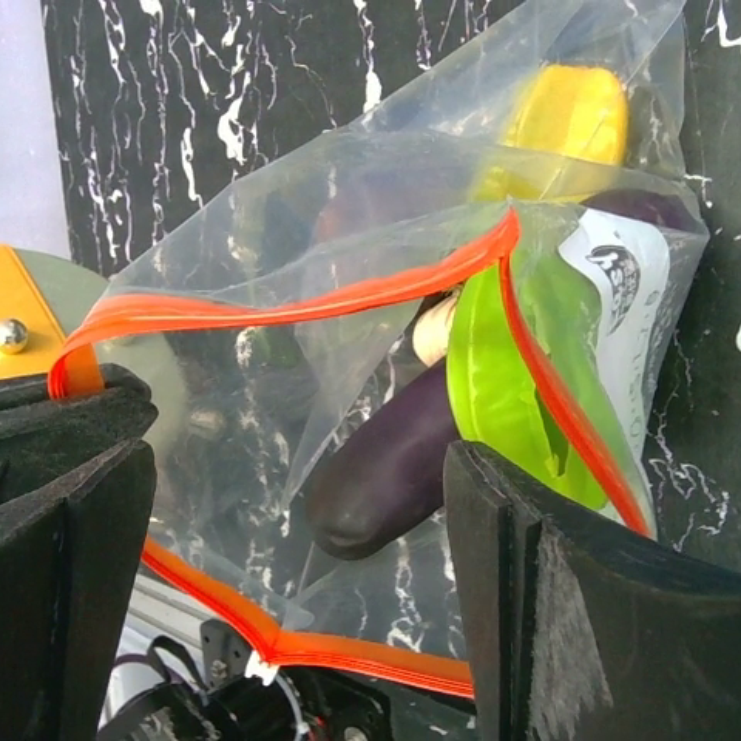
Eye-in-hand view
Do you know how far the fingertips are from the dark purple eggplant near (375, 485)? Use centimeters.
~11.8 cm.

